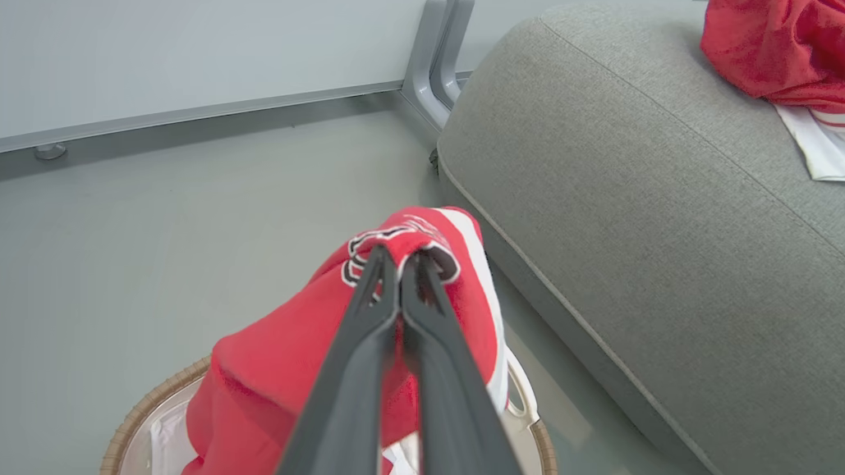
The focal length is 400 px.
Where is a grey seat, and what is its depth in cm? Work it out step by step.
Location: (649, 221)
Edge pixels: (599, 383), (800, 154)
Size in the image = √((800 - 599)² + (383 - 154)²) = 305 px
Actual size ≈ 29.9 cm
Depth = focal length × actual size / size in the image = 400 × 29.9 / 305 = 39.2 cm
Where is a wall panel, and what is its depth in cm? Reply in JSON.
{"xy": [108, 25], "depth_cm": 42.5}
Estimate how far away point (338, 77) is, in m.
0.658
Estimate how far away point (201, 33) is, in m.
0.487
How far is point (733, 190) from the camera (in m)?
0.320
